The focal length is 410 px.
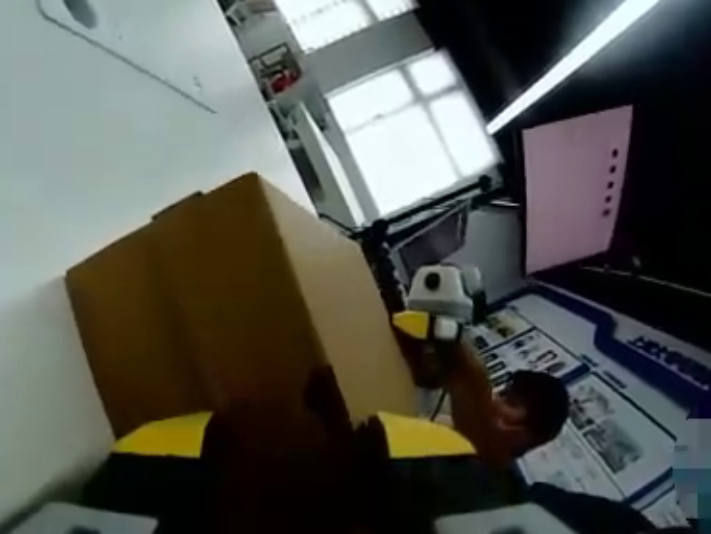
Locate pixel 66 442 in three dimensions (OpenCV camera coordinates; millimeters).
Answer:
(-93, 62, 100)

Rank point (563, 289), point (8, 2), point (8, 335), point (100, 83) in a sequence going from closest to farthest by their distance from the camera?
point (8, 335) < point (8, 2) < point (100, 83) < point (563, 289)

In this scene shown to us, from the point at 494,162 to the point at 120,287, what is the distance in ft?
17.452

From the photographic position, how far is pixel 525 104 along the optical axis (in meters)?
3.303

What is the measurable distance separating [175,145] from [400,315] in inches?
9.84

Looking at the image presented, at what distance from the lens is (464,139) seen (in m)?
4.871

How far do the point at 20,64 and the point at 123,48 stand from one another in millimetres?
136

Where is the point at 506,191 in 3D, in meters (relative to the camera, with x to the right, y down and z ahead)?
(0.449, -0.212, 1.115)

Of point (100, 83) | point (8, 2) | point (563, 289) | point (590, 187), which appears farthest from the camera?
point (563, 289)

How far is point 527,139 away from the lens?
860 millimetres

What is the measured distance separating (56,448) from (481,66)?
5.040m

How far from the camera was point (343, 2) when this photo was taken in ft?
14.894

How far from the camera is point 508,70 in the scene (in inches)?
146.93

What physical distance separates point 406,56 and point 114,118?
526.4cm

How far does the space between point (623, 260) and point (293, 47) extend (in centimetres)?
440.2

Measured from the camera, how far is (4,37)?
0.370ft

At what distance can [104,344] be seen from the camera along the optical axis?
11.9cm

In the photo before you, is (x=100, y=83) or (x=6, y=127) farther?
(x=100, y=83)

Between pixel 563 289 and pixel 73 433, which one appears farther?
pixel 563 289

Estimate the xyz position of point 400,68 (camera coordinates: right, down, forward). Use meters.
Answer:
(0.661, -2.524, 4.744)

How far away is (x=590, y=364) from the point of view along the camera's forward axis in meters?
2.575

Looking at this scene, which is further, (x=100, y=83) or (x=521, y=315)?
(x=521, y=315)

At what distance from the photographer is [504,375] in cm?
315.8
